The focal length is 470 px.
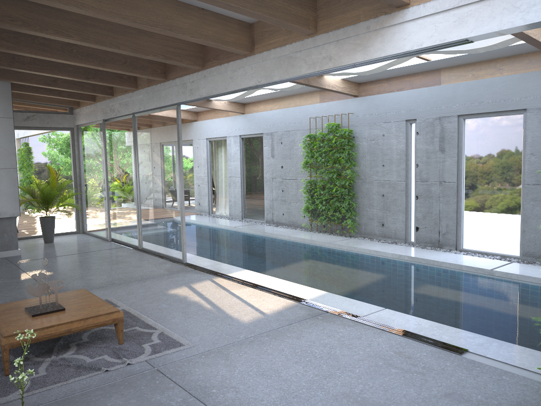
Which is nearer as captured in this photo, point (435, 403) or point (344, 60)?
point (435, 403)

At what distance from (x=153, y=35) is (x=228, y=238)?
5.64 metres

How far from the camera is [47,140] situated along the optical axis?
37.6 ft

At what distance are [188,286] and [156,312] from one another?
1.12 metres

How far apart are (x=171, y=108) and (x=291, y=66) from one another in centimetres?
325

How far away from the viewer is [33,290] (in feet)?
14.9

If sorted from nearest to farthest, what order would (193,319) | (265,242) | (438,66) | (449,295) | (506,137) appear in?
(193,319)
(449,295)
(506,137)
(438,66)
(265,242)

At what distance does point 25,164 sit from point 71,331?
8.29m

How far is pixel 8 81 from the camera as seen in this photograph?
27.9 ft

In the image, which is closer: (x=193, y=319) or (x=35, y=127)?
(x=193, y=319)

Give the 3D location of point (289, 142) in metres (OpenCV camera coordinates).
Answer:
(0.48, -1.55, 11.99)

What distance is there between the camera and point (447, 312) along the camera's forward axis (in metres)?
5.52

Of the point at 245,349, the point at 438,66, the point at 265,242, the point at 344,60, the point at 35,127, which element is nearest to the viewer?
the point at 245,349

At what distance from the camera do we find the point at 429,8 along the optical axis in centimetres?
408

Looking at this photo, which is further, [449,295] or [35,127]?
[35,127]

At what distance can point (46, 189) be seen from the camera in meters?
10.5

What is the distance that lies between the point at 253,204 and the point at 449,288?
768cm

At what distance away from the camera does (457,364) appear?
3992mm

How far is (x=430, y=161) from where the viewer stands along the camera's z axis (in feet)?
29.3

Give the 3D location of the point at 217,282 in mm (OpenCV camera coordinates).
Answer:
(-769, 1163, 6852)

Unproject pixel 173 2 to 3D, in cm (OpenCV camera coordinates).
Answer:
(-110, -227, 530)

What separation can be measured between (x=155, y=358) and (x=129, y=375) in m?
0.36

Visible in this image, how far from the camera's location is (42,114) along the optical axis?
11291 millimetres
